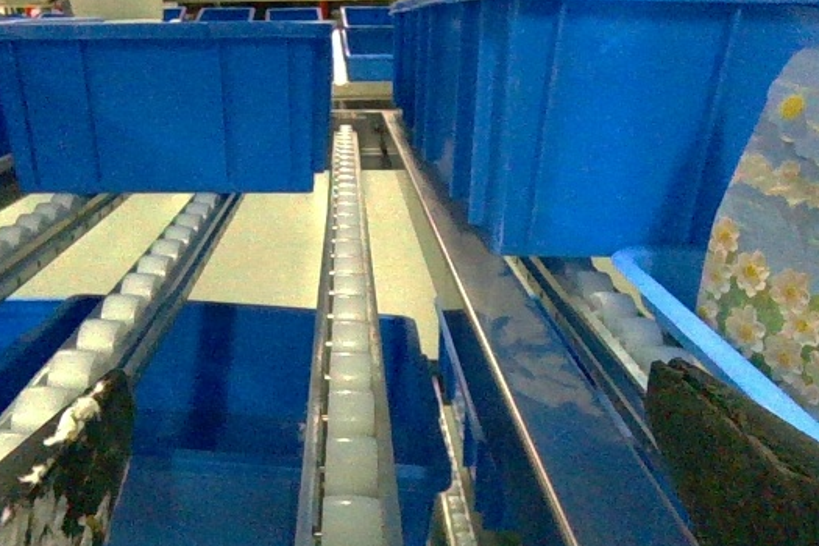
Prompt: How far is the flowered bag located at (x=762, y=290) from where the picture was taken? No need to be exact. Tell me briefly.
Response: Approximately 28cm.

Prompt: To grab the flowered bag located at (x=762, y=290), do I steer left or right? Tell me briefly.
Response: Easy: right.

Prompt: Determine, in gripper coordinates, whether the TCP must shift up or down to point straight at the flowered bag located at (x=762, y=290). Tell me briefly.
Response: Move the gripper down.

